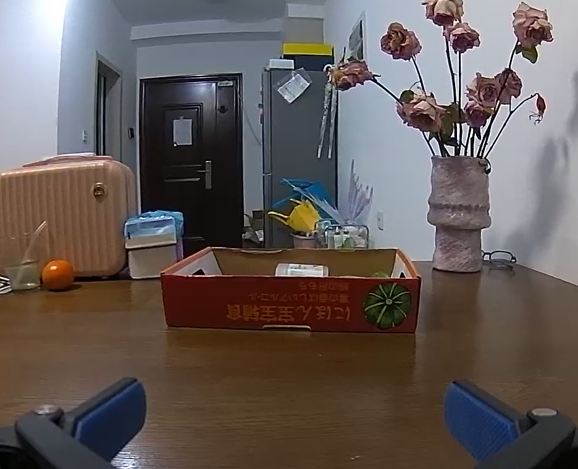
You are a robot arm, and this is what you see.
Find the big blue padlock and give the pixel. There isn't a big blue padlock in this view.
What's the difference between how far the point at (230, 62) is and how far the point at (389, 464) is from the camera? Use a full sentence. The depth of the point at (230, 62) minus the depth of the point at (389, 464) comes out to 466 centimeters.
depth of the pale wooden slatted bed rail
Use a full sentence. No pale wooden slatted bed rail in view, so I can't say.
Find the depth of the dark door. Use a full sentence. The dark door lies at roughly 506 centimeters from the camera.
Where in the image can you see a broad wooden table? (296, 385)
